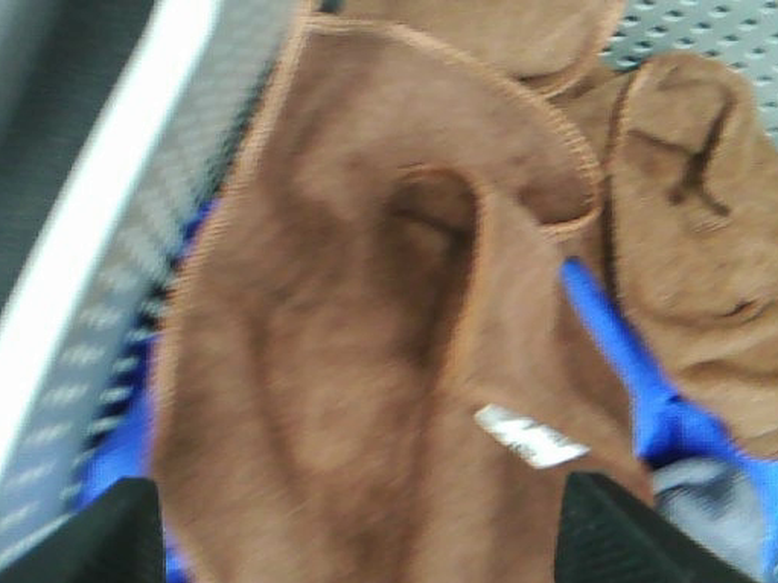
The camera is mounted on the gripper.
To touch the grey basket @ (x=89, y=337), the robot must shift its gripper 6 centimetres to the left, 1 centimetre up and 7 centimetres forward.
In the gripper's forward direction, the gap from the tips to the towel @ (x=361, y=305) measures 12 centimetres.
